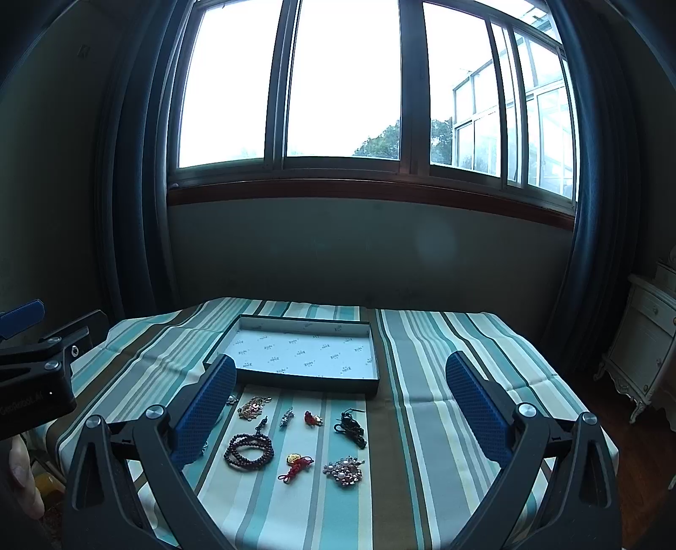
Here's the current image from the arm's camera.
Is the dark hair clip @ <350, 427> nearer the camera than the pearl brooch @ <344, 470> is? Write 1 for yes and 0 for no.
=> 0
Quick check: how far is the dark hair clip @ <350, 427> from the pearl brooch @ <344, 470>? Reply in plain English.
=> Taking depth into account, the dark hair clip @ <350, 427> and the pearl brooch @ <344, 470> are 3.2 in apart.
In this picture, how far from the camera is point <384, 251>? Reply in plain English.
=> From the lens, point <384, 251> is about 38.7 in away.
